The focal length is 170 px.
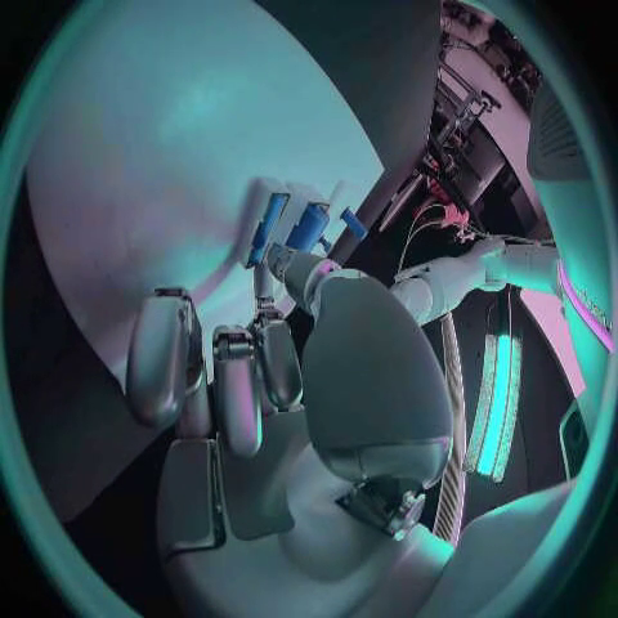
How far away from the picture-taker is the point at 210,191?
7.2 centimetres

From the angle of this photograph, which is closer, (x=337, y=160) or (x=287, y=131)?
(x=287, y=131)

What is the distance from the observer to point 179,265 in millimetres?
85

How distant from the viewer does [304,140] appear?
0.10m

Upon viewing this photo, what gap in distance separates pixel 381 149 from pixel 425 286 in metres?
0.24

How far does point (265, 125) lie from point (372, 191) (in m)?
0.31

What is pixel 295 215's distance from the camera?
0.13m

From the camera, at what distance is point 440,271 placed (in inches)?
12.51

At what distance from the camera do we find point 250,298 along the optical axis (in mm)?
195

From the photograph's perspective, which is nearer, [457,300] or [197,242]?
[197,242]

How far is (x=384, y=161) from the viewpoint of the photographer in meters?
0.23

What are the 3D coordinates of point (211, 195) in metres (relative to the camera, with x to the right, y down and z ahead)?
(-0.048, -0.047, 0.074)

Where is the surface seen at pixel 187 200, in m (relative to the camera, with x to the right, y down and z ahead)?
(-0.056, -0.041, 0.065)

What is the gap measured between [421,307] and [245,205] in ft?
1.19

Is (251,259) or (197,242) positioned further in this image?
(251,259)

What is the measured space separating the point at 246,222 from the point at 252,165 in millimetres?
35

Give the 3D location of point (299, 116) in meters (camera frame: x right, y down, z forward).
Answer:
(-0.003, -0.090, 0.077)

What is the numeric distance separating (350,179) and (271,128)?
14.8cm

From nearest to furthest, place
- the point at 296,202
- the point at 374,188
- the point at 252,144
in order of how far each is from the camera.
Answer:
the point at 252,144
the point at 296,202
the point at 374,188

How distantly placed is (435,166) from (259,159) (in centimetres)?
70.1

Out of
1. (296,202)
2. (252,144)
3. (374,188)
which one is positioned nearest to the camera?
(252,144)

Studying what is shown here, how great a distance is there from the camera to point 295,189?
0.413ft

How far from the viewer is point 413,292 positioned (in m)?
0.32
